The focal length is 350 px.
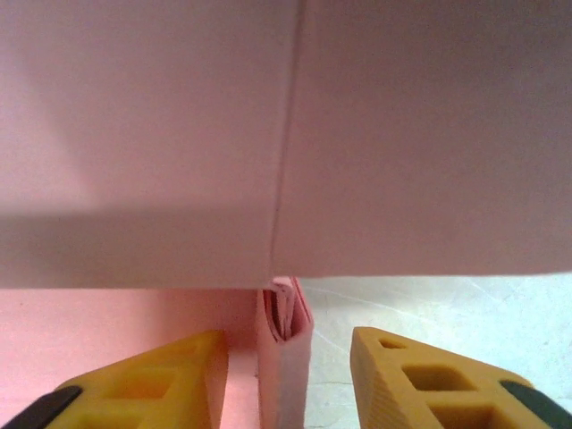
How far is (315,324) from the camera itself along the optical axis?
0.350 ft

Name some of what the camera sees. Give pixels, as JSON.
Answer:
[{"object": "pink panel", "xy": [286, 134]}]

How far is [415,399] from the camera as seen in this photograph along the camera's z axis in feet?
0.19

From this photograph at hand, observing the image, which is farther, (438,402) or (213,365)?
(213,365)

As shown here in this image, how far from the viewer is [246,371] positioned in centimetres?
10.6

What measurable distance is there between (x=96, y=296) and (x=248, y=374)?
1.96 inches

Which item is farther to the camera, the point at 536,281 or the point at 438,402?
the point at 536,281

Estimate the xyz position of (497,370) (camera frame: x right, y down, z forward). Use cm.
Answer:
(4.1, 3.0, 6.6)

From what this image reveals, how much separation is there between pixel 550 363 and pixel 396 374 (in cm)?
9.7

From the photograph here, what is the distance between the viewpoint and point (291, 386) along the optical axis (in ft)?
0.23

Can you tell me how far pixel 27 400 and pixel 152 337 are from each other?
0.04 meters

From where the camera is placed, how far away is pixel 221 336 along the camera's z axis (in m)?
0.09

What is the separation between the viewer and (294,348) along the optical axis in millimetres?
65

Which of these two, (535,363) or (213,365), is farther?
(535,363)

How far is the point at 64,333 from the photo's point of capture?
0.10 metres

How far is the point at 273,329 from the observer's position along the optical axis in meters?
0.07

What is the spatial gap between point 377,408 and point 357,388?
0.02 metres

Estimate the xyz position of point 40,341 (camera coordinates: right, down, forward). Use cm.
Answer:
(-6.6, 3.4, 9.5)
